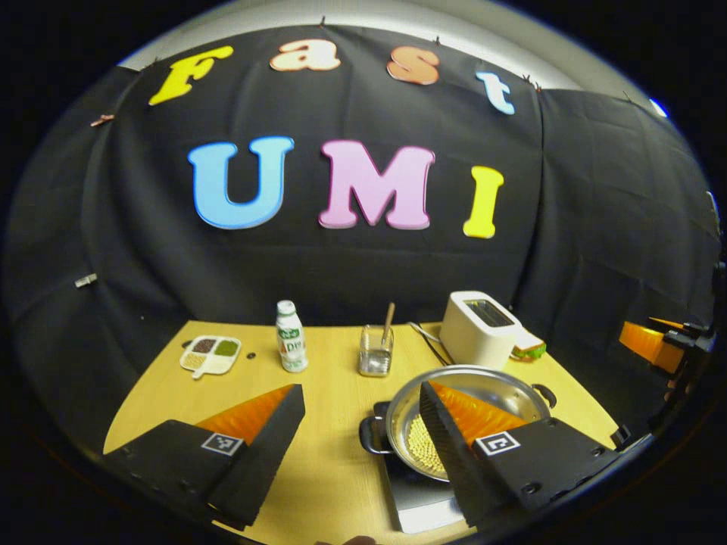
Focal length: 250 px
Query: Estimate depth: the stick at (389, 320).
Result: 60.5 cm from the camera.
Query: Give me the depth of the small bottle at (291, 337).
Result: Roughly 50.4 cm from the viewpoint.
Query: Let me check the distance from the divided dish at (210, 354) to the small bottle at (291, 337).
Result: I get 26.7 cm.
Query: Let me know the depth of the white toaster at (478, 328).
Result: The white toaster at (478, 328) sits about 48.6 cm away.
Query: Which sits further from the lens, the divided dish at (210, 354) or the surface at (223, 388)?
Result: The divided dish at (210, 354) is farther.
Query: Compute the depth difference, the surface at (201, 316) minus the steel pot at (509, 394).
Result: By about 37.3 cm.
